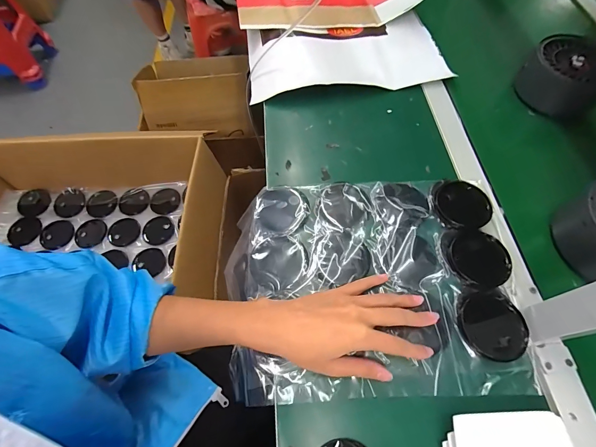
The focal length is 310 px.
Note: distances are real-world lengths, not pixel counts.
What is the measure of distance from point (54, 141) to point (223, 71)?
0.514m

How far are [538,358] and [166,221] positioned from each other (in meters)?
0.764

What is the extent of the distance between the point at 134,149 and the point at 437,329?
709 millimetres

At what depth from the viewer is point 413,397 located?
337 millimetres

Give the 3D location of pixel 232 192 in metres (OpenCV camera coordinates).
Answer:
(-0.166, -0.078, 0.781)

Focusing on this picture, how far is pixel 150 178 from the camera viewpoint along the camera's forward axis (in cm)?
80.6

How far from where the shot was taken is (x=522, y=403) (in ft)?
1.068

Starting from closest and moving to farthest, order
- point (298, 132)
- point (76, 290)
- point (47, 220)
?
point (76, 290) < point (298, 132) < point (47, 220)

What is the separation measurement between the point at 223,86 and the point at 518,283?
90.2 cm

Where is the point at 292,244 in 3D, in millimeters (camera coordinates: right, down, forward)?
(-7, 28, 416)

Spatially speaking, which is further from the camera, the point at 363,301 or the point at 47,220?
the point at 47,220

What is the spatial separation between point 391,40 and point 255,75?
29.7cm

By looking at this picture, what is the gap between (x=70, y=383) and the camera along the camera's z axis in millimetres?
283

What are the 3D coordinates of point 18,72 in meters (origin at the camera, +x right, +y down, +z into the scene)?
(-1.455, -0.786, 1.615)

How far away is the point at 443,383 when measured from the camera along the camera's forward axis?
0.343 meters

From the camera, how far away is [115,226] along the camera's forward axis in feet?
2.543

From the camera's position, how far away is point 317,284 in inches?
15.35

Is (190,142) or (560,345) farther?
(190,142)

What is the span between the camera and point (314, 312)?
1.085 ft

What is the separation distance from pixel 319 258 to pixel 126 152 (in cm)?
57.4

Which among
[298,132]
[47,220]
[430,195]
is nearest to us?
[430,195]

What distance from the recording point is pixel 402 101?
56.6 cm
